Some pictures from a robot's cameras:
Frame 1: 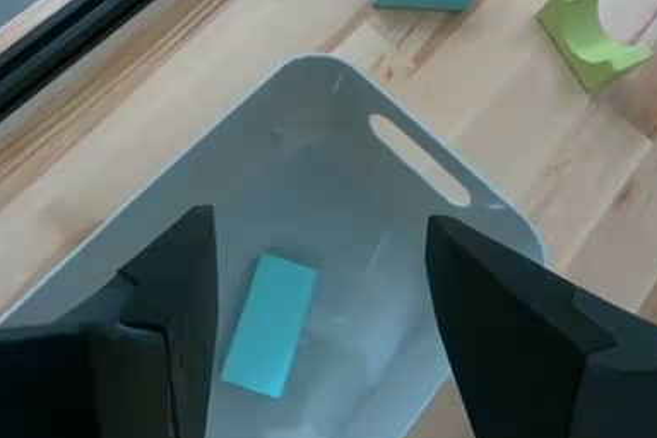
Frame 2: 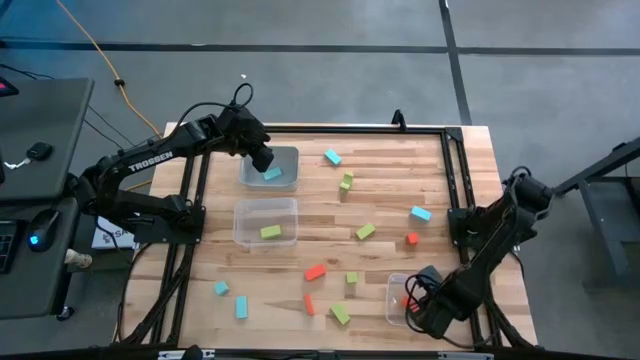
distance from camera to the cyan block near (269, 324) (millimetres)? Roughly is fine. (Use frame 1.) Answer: Depth: 260 millimetres.
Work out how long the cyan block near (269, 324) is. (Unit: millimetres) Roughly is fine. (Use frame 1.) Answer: Around 60 millimetres, longest side.
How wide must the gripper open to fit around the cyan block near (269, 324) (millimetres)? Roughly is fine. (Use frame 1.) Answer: I'd estimate 29 millimetres.
